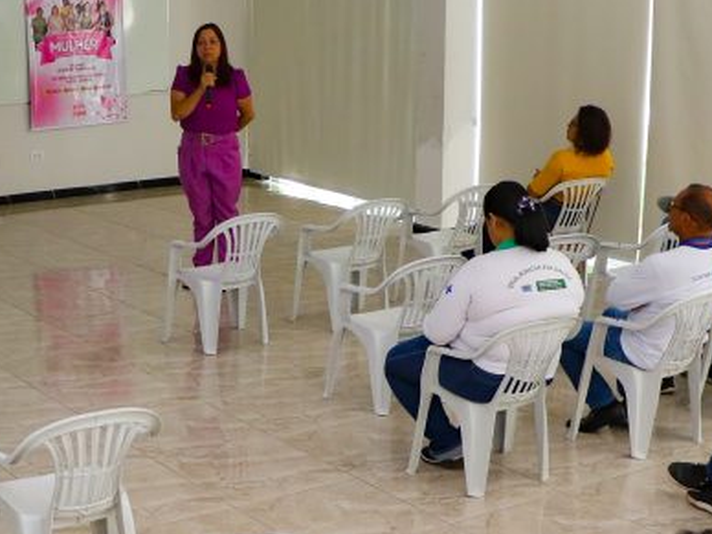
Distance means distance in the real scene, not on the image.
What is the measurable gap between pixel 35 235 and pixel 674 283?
5889 mm

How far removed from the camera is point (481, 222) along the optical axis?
8.45 metres

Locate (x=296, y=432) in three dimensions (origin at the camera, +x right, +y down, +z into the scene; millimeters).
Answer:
(-259, 721, 6398)

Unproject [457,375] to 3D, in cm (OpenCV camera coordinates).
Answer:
(38, 41, 564)

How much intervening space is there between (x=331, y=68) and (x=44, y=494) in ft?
25.1

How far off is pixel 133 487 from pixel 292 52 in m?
7.11

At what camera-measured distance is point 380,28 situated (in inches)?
444

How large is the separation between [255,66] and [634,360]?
7.35m

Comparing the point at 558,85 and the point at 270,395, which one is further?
the point at 558,85

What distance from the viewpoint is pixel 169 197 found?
12.1m

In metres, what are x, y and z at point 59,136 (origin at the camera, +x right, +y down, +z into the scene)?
(-2.43, -1.08, 12.00)

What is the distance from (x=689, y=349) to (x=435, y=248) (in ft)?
7.12

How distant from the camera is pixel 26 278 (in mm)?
9242

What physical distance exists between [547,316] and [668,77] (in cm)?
391

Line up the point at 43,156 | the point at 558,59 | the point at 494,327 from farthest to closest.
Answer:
the point at 43,156 → the point at 558,59 → the point at 494,327

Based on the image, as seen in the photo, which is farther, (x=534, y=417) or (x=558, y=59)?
(x=558, y=59)

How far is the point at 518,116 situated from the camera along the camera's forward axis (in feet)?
33.2

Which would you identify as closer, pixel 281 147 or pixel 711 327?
pixel 711 327

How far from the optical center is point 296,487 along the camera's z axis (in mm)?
5757

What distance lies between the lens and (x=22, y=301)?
8616 mm

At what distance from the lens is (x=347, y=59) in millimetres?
11671

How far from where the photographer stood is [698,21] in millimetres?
8820

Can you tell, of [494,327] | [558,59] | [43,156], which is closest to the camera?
[494,327]
